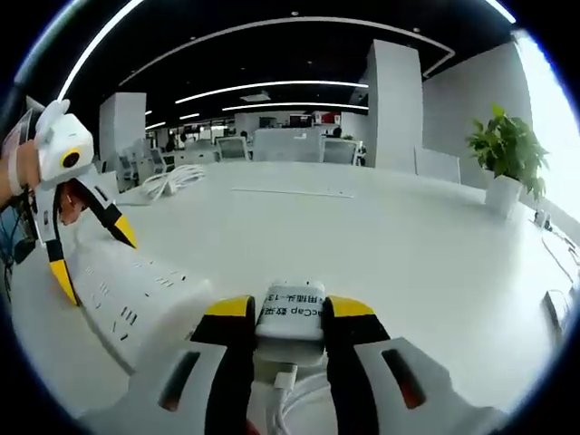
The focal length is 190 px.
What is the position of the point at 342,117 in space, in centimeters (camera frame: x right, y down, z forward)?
(149.7, -287.7, 484.0)

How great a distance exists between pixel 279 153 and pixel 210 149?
2.008 m

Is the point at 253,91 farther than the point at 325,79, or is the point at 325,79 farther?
the point at 253,91

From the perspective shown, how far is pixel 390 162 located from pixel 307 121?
10.049 feet

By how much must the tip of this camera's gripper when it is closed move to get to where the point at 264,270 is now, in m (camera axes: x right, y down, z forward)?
(-0.036, -0.005, 0.047)

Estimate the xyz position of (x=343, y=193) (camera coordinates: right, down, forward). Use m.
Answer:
(0.124, -0.055, 0.426)

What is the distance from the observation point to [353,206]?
1.141 feet

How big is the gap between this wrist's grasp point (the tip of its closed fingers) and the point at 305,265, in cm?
5.7

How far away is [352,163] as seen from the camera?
2072 mm

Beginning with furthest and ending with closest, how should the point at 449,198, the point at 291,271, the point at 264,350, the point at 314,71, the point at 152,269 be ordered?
the point at 314,71
the point at 449,198
the point at 291,271
the point at 152,269
the point at 264,350

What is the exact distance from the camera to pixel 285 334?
0.253 ft

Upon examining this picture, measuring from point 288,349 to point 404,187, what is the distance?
604mm

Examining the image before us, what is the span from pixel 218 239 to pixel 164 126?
20.267 feet

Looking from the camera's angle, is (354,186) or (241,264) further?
(354,186)

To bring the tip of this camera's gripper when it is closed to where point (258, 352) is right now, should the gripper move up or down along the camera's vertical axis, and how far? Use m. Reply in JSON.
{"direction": "down", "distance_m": 0.019}

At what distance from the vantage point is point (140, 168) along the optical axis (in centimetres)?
276.2

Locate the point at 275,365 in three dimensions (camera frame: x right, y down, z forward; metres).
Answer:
(-0.009, 0.088, 0.088)

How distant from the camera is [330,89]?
4241 mm

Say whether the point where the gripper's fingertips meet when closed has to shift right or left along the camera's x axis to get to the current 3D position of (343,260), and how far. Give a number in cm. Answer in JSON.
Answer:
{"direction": "right", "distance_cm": 4.5}

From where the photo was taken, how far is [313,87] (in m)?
4.162

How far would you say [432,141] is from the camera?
2440 mm

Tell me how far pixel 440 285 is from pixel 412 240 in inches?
3.76

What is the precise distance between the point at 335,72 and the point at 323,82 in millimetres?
503

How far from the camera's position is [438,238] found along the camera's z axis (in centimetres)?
22.5

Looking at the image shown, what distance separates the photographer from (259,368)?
0.086m

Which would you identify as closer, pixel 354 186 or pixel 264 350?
pixel 264 350

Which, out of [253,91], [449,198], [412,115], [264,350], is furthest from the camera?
[253,91]
